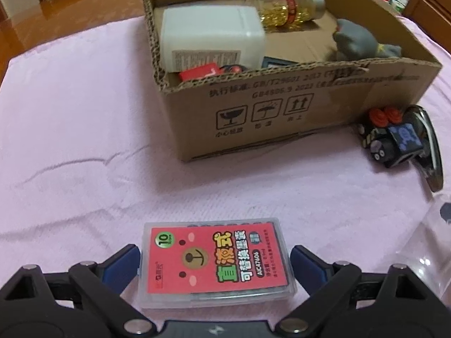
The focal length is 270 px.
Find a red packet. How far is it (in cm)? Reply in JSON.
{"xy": [223, 261], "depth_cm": 13.7}
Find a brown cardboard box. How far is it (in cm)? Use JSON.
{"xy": [225, 112], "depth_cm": 15.6}
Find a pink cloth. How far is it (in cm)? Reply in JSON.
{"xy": [77, 164], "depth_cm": 19.6}
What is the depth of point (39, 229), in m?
0.171
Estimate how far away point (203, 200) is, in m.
0.185
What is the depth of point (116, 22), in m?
0.291
